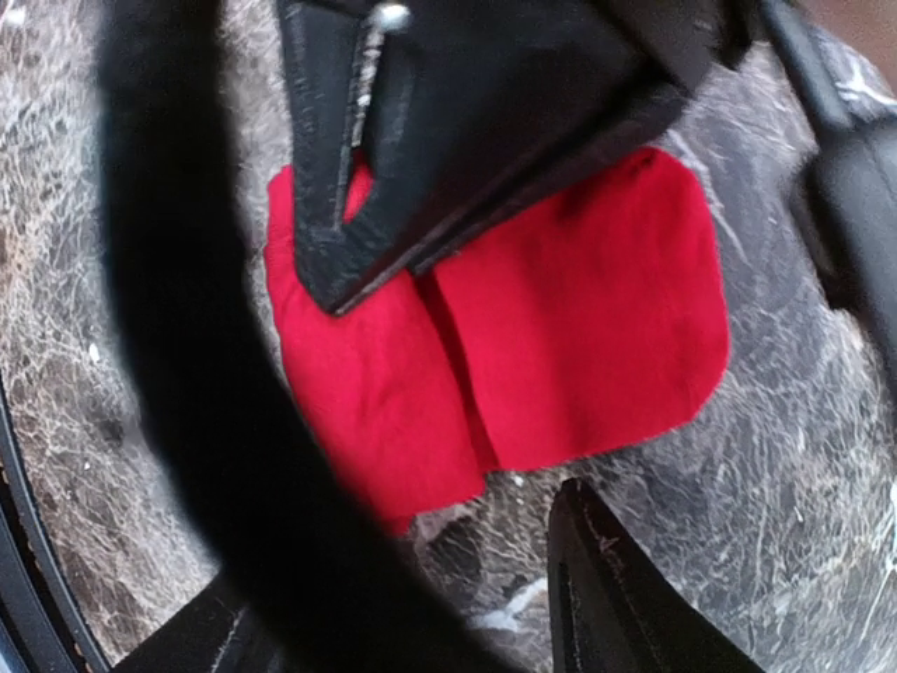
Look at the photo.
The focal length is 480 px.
**Does the bright red soft fabric sock near <568, 340> appear on the left or right relative to the tool tip?
A: right B: left**
A

**How far forward of the tool tip is the bright red soft fabric sock near <568, 340>, along the tool axis?
A: 5 cm B: 3 cm**
A

